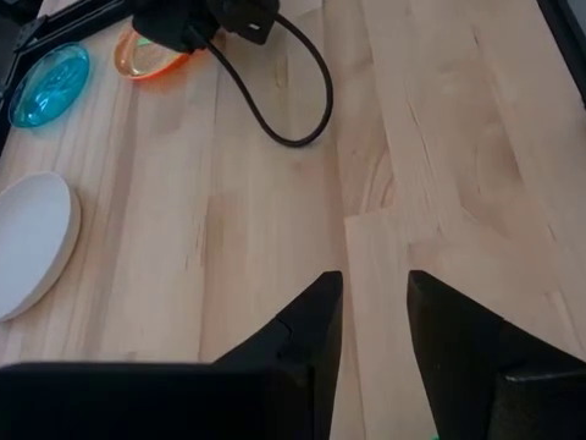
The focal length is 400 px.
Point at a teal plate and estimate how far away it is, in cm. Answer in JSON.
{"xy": [51, 84], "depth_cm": 60.3}
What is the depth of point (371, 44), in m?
0.405
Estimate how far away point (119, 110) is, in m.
0.521
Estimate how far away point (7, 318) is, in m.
0.426
